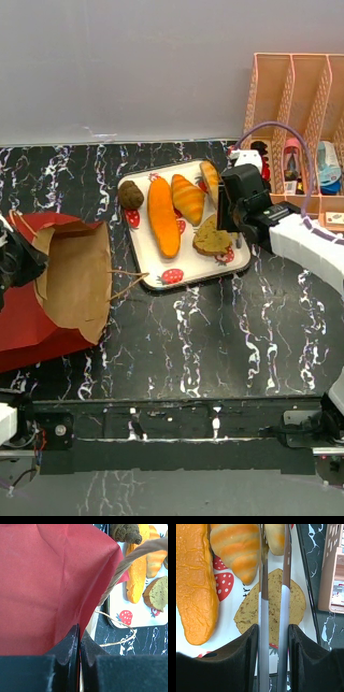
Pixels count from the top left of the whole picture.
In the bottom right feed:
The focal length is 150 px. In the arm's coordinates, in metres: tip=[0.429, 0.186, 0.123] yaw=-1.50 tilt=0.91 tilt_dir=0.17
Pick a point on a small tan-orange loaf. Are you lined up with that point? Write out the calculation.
Small tan-orange loaf: at (275, 534)
Spot straight below the gripper: (283, 621)
Gap right in the image ≈ -0.006 m
Gap up in the image ≈ 0.120 m
Image right, in the arm's axes = (cos(yaw), sin(yaw)) = (cos(-1.50), sin(-1.50)) = (0.071, -0.997)
Image up, in the arm's axes = (-sin(yaw), cos(yaw)) = (0.997, 0.071)
Move = gap right * image right + gap up * image up = -0.006 * (0.071, -0.997) + 0.120 * (0.997, 0.071) = (0.119, 0.015) m
Goal = tip + move = (0.429, 0.186) + (0.119, 0.015) = (0.548, 0.201) m
Length of the move = sqrt(0.119^2 + 0.015^2) = 0.120 m
Lined up (within 0.02 m)? 0.120 >= 0.02, so no
